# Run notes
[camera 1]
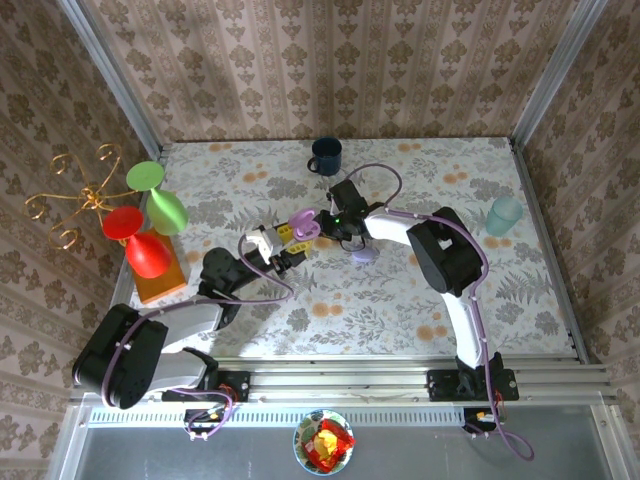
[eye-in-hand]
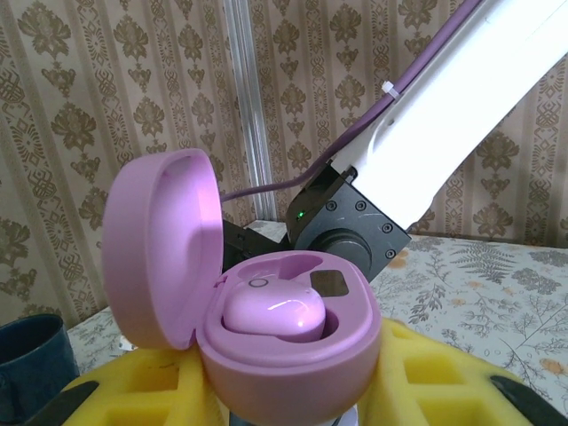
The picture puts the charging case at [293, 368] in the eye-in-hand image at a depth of 6 centimeters.
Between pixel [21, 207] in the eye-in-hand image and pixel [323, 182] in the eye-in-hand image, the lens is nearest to pixel [323, 182] in the eye-in-hand image.
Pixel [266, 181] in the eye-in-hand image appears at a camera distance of 92 centimeters.
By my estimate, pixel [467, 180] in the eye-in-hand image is 68 centimeters from the camera.
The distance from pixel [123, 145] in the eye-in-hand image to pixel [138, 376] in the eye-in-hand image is 62 centimeters.
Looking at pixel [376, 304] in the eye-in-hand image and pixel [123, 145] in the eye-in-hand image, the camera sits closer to pixel [376, 304] in the eye-in-hand image.
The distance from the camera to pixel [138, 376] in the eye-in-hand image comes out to 6 centimeters.
